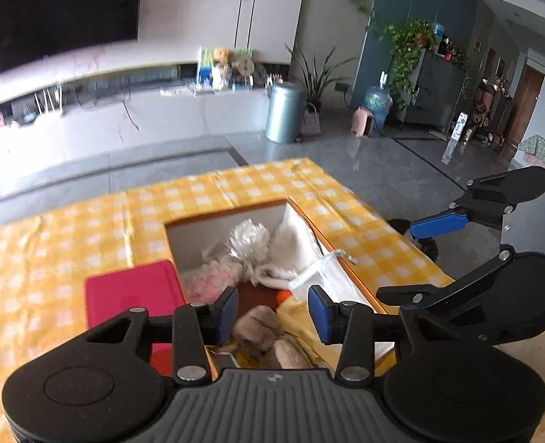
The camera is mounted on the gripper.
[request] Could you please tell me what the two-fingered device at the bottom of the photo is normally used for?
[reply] Gripping and picking up objects
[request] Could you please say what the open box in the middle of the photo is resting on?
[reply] A yellow checkered tablecloth
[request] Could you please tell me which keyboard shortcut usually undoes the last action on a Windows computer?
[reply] Ctrl + Z
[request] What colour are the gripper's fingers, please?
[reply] The gripper's fingers are black.
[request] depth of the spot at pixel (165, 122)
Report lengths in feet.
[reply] 5.1
